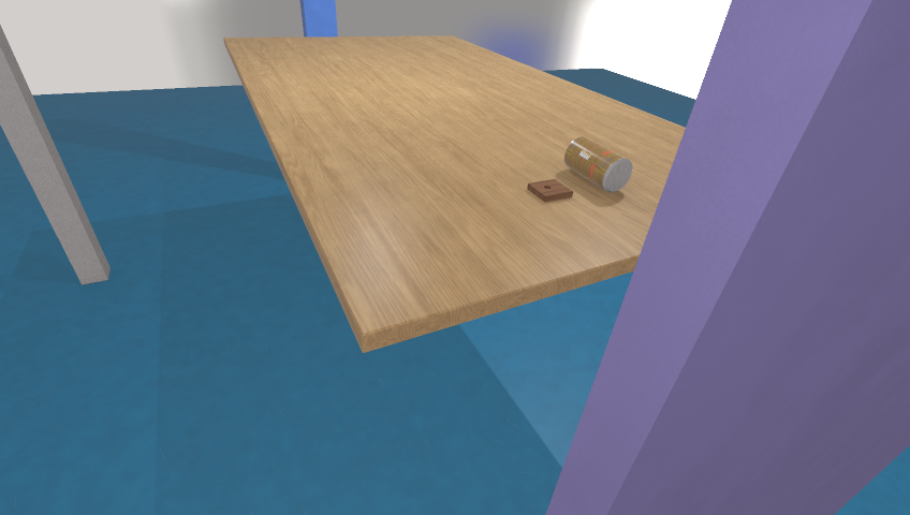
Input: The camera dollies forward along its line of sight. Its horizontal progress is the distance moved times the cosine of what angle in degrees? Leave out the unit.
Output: 34
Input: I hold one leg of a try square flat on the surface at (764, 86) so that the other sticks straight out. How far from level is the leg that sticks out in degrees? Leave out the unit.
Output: 0
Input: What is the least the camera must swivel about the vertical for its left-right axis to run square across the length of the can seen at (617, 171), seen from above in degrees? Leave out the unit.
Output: 28
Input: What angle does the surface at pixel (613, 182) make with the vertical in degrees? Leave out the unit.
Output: 0
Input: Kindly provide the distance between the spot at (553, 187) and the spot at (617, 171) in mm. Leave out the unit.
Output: 117
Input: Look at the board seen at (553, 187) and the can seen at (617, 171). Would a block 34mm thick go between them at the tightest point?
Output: yes
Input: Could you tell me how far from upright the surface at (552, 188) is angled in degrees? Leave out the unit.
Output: 88
